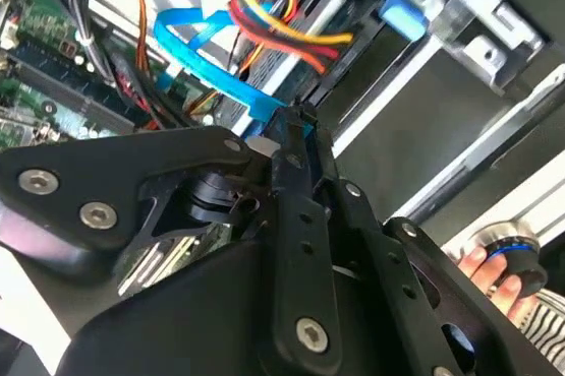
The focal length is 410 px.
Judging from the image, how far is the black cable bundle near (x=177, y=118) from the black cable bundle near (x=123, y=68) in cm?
4.3 cm
